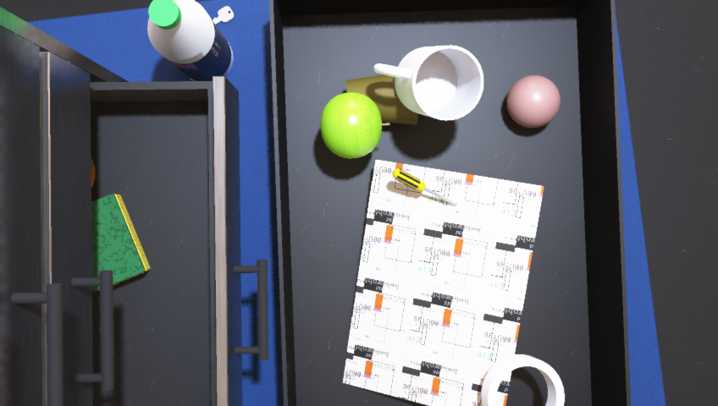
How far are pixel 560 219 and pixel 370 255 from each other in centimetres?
25.9

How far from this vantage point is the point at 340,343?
90.1cm

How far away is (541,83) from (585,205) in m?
0.178

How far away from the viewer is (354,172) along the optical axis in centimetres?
90.3

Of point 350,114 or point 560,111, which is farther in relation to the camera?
point 560,111

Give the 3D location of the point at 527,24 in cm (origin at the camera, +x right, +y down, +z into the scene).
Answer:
(22.4, -23.7, 90.9)

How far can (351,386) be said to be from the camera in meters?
0.901

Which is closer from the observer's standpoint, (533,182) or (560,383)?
(560,383)

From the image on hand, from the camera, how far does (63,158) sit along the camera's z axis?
0.600 meters

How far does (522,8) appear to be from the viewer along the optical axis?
90.9 cm

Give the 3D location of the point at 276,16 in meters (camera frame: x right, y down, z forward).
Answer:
(-0.099, -0.224, 0.819)

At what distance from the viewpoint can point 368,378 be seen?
889 mm

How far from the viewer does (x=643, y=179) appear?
1.657 m

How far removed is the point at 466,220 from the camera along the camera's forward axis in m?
0.837

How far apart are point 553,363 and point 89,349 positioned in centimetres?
57.8

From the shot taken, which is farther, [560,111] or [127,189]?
[560,111]

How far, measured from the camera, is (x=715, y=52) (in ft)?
5.456

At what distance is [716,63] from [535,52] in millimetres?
996

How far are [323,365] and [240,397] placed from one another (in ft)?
0.543

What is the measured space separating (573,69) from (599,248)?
0.240 metres

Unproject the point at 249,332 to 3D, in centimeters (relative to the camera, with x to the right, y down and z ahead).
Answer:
(-14.5, 17.1, 90.2)
